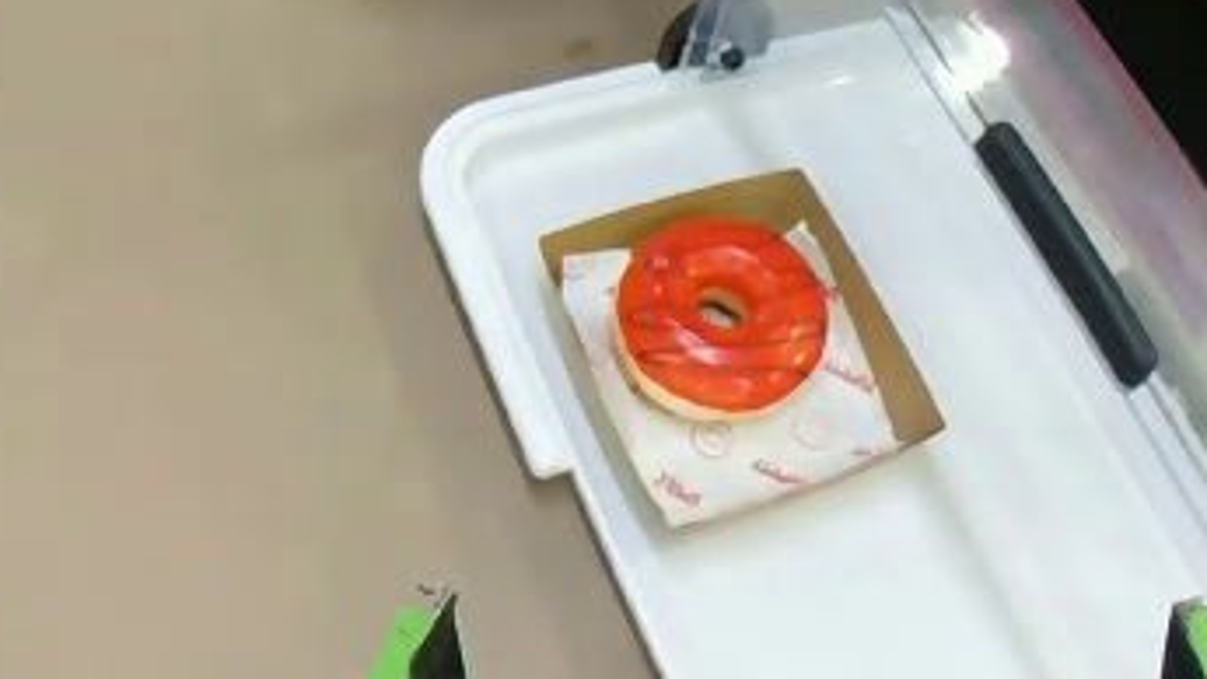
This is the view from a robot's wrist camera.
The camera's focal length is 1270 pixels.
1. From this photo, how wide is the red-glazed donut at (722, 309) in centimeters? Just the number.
8.8
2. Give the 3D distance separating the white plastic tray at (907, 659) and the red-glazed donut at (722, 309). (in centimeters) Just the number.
16.4
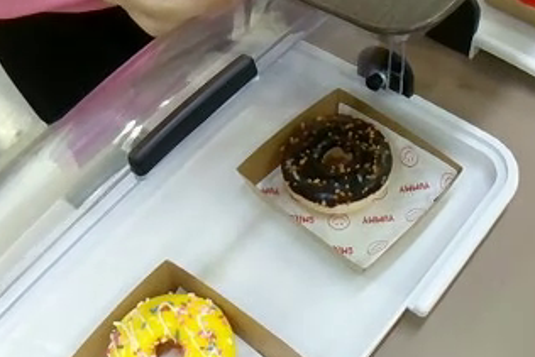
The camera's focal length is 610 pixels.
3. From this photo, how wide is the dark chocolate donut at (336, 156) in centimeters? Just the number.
9.3
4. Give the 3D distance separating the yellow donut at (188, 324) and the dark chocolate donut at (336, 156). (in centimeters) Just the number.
18.8
